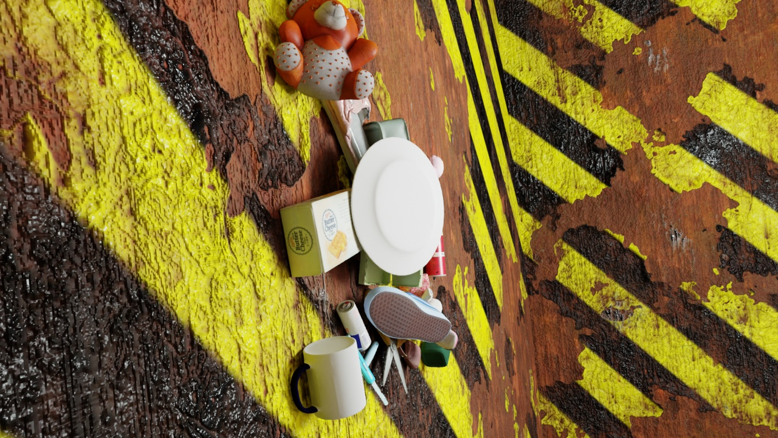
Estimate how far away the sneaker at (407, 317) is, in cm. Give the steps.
Edges: (365, 298), (445, 338)
Actual size across the view: about 17.3 cm
Apparent size = sqrt((445 - 365)^2 + (338 - 298)^2) = 89 px
Focal length: about 560 px
Distance from the camera = focal length * actual size / apparent size = 560 * 17.3 / 89 = 108.9 cm
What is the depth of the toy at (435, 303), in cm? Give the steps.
Edges: (423, 276), (457, 344)
Actual size across the view: about 16.5 cm
Apparent size = sqrt((457 - 423)^2 + (344 - 276)^2) = 76 px
Distance from the camera = focal length * actual size / apparent size = 560 * 16.5 / 76 = 121.6 cm
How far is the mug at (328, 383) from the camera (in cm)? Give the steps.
Edges: (332, 336), (332, 420)
Actual size across the view: about 12.1 cm
Apparent size = 420 - 336 = 84 px
Distance from the camera = focal length * actual size / apparent size = 560 * 12.1 / 84 = 80.7 cm
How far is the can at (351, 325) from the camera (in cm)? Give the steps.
Edges: (343, 301), (365, 349)
Actual size across the view: about 9.1 cm
Apparent size = sqrt((365 - 343)^2 + (349 - 301)^2) = 53 px
Distance from the camera = focal length * actual size / apparent size = 560 * 9.1 / 53 = 96.2 cm
